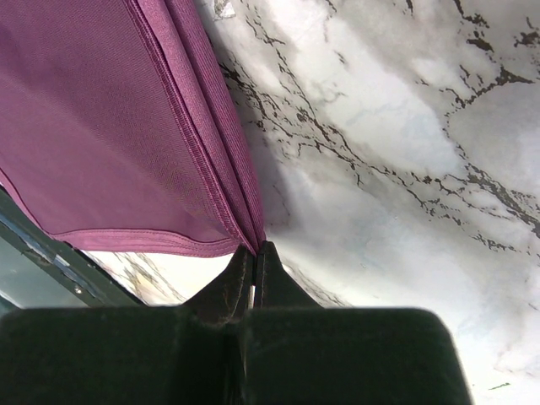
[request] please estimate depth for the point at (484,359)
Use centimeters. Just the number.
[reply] 15.0
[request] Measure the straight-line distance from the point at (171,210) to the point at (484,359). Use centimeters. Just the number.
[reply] 16.6
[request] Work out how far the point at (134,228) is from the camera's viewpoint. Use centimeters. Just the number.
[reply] 21.0
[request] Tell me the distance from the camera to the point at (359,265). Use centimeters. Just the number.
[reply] 14.5
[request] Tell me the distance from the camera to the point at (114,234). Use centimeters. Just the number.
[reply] 22.4
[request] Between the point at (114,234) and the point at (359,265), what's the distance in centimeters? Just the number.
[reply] 16.6
